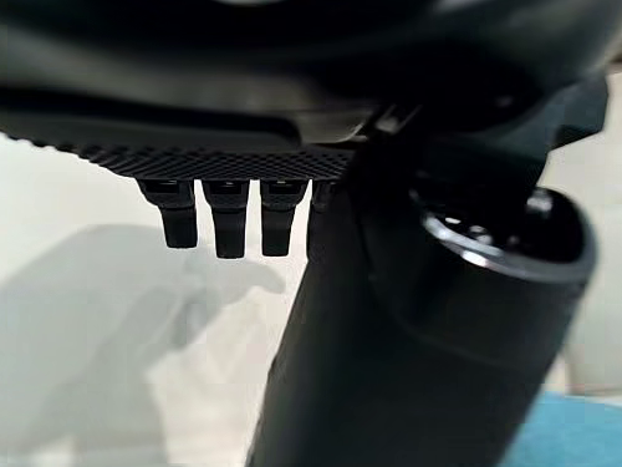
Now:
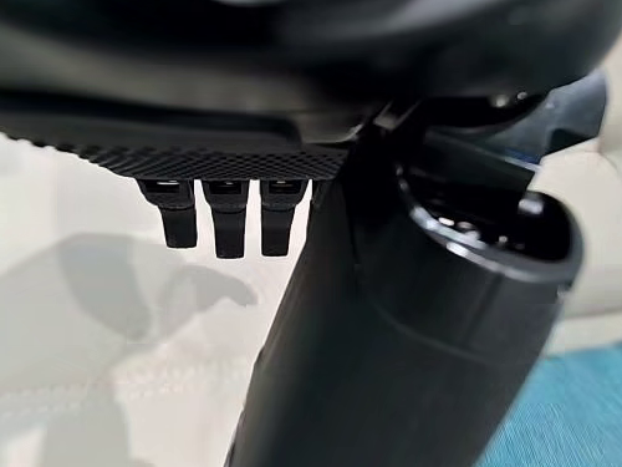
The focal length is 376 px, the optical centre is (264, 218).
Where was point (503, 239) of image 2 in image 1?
on the gripper
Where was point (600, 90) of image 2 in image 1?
on the gripper
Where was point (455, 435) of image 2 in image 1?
on the gripper
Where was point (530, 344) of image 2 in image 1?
on the gripper
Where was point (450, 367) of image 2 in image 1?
on the gripper
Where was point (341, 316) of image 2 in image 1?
on the gripper
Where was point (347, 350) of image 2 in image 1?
on the gripper
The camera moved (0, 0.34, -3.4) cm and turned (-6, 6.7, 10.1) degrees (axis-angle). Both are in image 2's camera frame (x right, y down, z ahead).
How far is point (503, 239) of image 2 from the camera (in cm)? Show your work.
Match in image 1: it moves with the camera, so can't triangulate
Depth ≈ 6.1 cm
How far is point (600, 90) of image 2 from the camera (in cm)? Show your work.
Match in image 1: it moves with the camera, so can't triangulate
Depth ≈ 6.1 cm
